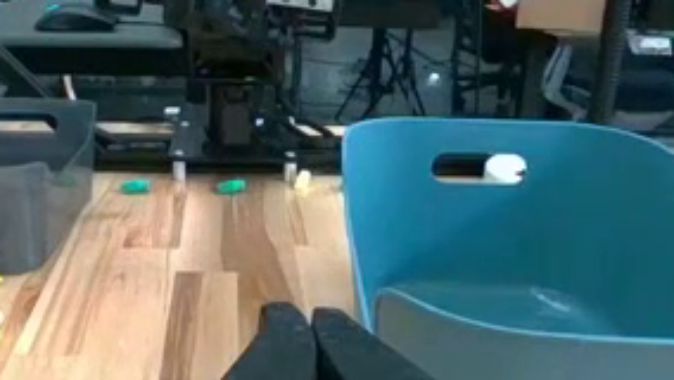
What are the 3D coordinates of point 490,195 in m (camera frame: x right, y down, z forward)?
(0.099, 0.004, 0.524)

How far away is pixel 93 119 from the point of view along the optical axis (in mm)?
649

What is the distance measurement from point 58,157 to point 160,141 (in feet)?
0.453

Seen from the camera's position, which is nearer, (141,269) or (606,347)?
(606,347)

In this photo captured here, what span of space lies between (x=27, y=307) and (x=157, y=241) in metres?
0.132

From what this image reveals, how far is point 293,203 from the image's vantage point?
2.254ft

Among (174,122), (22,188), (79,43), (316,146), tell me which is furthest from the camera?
(79,43)

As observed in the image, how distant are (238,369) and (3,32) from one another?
1.177m

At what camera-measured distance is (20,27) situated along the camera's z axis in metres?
1.138

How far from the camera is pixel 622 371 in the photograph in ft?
0.840

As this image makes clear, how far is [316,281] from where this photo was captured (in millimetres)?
545

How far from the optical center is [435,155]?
51.7cm

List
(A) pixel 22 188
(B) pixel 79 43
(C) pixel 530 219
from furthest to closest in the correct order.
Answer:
(B) pixel 79 43 > (C) pixel 530 219 > (A) pixel 22 188

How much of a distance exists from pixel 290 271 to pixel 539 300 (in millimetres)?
170

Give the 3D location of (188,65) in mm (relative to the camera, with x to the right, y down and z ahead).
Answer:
(-145, -121, 741)

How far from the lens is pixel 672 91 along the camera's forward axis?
2.746 metres

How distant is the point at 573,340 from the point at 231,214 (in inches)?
17.10

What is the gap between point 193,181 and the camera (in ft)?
2.381

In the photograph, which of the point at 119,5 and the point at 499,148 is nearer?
the point at 499,148

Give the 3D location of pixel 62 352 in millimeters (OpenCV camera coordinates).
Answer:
(-161, 95, 432)

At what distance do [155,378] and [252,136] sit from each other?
0.386m

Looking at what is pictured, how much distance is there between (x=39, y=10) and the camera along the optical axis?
1.286 m

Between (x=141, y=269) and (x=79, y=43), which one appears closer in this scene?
(x=141, y=269)
